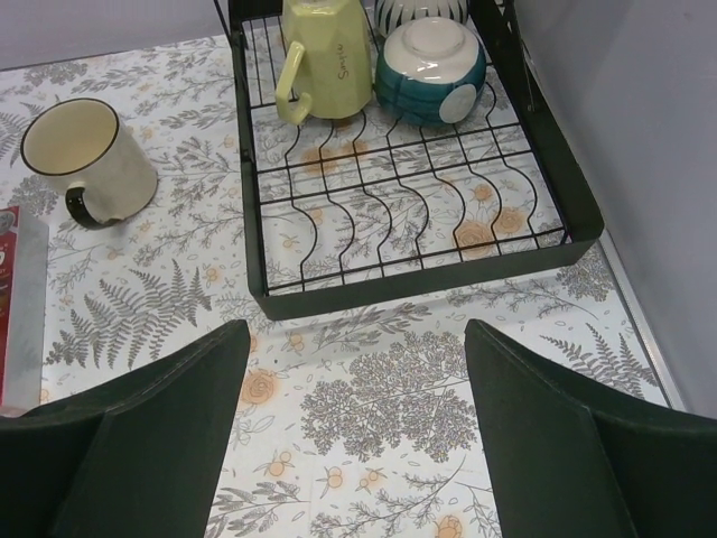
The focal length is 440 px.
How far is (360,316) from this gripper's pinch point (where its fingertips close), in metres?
0.250

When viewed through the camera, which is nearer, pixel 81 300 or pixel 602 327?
pixel 602 327

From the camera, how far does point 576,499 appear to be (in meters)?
0.073

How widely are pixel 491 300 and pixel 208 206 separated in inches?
11.69

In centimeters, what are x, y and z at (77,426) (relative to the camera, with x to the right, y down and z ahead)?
(-4.0, 2.1, 6.1)

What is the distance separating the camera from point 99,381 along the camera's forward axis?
0.386 m

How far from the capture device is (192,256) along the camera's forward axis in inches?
17.04

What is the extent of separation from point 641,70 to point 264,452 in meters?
0.456

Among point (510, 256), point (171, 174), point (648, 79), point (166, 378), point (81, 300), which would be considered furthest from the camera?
point (171, 174)

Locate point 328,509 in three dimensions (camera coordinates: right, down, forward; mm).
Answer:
(-23, 180, 335)

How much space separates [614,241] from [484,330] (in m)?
0.404

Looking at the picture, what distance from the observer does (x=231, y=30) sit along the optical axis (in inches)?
18.49

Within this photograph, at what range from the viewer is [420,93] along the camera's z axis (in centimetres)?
42.0

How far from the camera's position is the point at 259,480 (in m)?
0.346

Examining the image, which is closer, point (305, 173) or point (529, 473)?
point (529, 473)

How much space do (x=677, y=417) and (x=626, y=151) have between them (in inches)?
16.71

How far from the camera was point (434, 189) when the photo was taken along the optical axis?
0.442m

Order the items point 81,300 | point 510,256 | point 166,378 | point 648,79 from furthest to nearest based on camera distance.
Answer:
point 81,300, point 648,79, point 510,256, point 166,378

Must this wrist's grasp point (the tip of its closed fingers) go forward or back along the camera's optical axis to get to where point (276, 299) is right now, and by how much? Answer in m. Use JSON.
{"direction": "forward", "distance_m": 0.179}

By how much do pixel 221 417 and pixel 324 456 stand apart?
25.4 cm

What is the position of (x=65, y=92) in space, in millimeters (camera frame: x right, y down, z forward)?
(-364, -225, 539)

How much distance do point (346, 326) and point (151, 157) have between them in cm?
29.8

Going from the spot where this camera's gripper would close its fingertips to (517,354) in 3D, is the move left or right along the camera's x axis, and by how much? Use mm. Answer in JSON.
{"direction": "right", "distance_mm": 40}

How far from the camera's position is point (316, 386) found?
374 mm

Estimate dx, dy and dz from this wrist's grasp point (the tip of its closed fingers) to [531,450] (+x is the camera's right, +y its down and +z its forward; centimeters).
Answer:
(3.8, 1.8, -5.8)

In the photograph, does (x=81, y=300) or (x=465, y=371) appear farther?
(x=81, y=300)

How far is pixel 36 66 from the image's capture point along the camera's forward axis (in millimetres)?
561
